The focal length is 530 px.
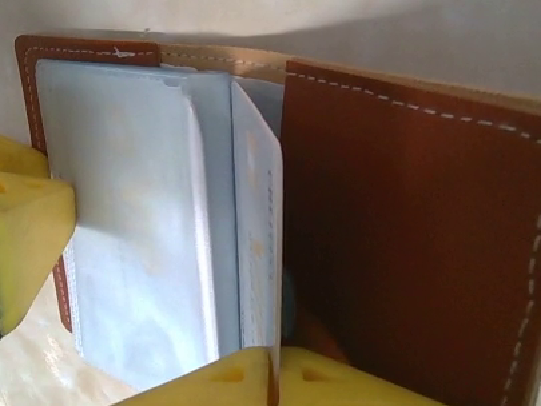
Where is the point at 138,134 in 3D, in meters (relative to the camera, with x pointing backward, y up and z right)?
(-0.127, 0.017, -0.032)

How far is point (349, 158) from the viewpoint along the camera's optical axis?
103 mm

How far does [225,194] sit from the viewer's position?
12.3 centimetres

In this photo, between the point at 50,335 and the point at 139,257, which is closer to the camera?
the point at 139,257

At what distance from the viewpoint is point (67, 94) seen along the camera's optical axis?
0.457ft

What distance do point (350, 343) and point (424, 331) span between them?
0.018 metres

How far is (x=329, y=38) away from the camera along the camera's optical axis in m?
0.105

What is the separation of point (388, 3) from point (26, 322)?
194 mm

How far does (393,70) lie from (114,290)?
0.100 m

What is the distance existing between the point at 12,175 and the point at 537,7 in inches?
4.96

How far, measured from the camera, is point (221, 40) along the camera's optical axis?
11.9 centimetres

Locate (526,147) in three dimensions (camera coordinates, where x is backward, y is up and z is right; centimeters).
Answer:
(-8.5, 0.9, 4.2)

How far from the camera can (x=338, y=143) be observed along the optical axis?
4.09 inches

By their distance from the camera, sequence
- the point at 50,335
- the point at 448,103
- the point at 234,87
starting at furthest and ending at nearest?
the point at 50,335 → the point at 234,87 → the point at 448,103

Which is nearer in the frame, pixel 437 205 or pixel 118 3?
pixel 437 205

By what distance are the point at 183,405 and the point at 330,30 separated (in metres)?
0.074

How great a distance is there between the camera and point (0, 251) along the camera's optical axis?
11.9cm

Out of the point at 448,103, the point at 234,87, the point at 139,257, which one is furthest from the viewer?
the point at 139,257

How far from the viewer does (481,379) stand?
100mm

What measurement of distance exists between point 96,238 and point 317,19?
8.8 cm

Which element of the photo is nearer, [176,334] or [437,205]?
[437,205]

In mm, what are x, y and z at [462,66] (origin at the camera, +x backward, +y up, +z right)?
(-93, 25, 35)

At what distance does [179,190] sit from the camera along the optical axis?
0.125m
